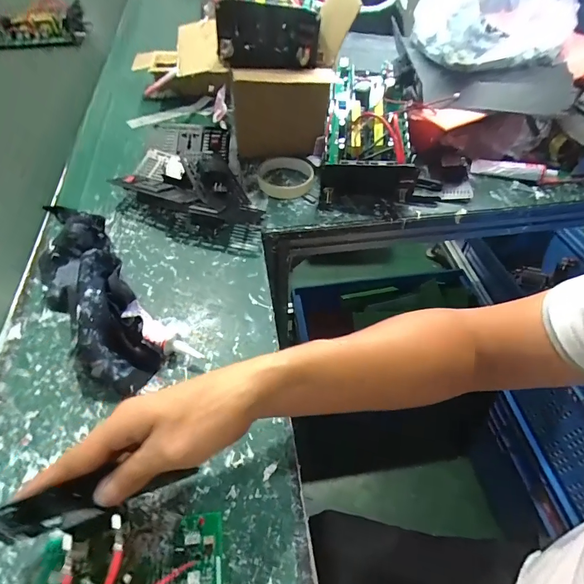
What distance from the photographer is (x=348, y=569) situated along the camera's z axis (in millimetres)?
419

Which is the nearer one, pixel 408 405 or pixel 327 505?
pixel 408 405

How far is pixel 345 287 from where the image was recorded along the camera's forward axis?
1.064 metres

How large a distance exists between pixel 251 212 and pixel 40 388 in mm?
319

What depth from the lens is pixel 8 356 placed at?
37.7 cm

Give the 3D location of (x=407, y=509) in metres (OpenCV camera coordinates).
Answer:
(0.290, 0.545, 0.934)

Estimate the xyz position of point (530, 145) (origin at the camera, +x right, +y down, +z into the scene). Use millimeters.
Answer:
(383, -236, 598)

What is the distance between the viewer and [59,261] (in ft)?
1.462

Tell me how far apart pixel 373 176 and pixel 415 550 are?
475 mm

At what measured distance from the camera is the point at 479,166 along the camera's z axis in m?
0.618

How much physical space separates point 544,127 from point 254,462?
2.102 feet

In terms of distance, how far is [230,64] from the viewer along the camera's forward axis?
0.508m

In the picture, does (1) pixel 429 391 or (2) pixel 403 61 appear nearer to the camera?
(1) pixel 429 391

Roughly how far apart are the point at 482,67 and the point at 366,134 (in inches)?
9.07

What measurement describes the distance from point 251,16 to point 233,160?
197mm

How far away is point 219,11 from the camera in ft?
1.503

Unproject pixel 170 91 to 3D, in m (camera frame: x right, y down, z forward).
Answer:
(-0.234, -0.388, 0.719)

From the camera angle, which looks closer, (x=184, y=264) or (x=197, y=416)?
(x=197, y=416)

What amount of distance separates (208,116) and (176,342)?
0.505 meters

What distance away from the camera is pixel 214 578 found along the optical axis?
10.68 inches

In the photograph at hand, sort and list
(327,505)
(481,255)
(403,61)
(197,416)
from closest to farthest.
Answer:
(197,416)
(403,61)
(327,505)
(481,255)

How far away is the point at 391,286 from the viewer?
107.8cm

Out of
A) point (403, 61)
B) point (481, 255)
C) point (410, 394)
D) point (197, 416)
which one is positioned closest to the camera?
point (197, 416)
